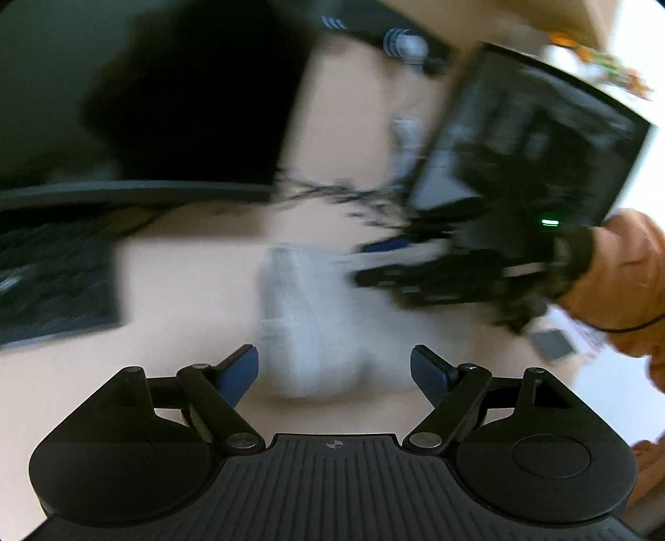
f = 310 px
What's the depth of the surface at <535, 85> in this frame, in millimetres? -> That's 355 millimetres.
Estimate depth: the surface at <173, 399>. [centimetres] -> Roughly 8.2 centimetres from the viewpoint.
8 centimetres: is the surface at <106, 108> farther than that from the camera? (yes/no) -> Yes
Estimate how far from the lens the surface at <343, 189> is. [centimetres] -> About 57.5 centimetres.
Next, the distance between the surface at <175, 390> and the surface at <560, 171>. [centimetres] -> About 52.2 centimetres.
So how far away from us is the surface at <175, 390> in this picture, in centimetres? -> 8.2 centimetres from the camera.
